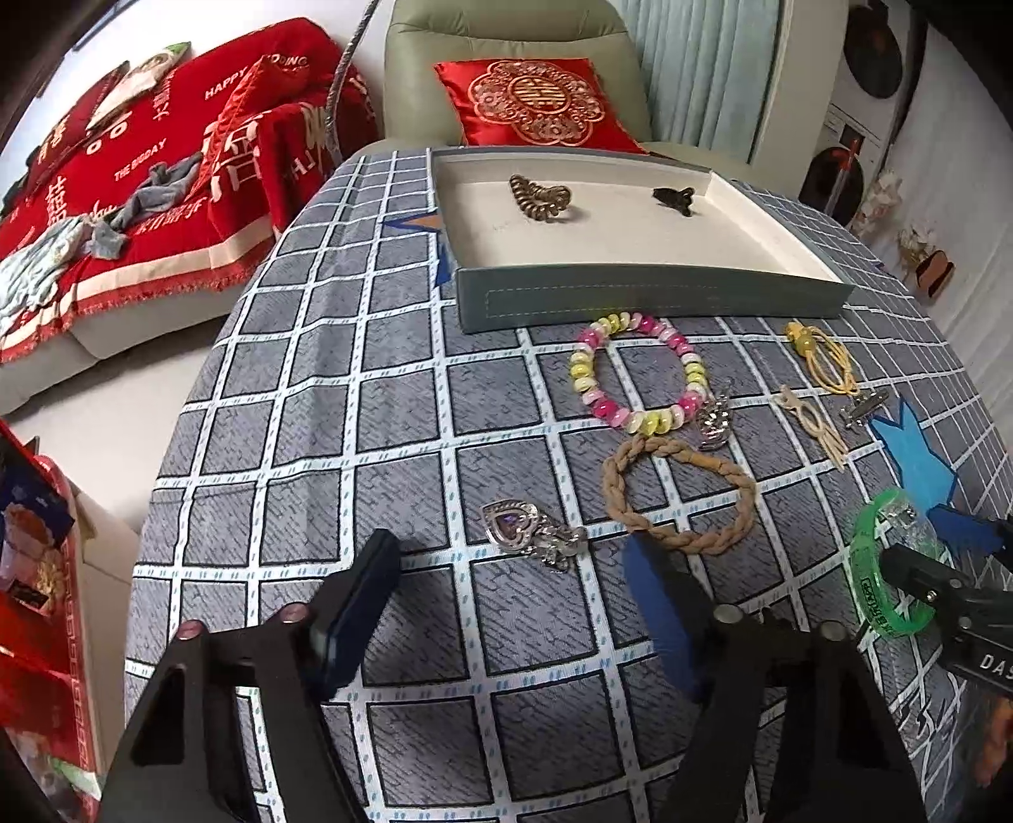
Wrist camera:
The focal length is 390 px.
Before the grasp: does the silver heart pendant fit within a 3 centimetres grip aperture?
Yep
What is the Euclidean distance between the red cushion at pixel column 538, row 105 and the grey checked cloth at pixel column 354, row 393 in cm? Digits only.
86.0
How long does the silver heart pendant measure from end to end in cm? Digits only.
3.7
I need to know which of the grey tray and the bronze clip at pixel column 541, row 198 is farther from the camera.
bronze clip
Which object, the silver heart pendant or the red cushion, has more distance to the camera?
red cushion
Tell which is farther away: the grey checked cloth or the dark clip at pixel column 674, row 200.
dark clip
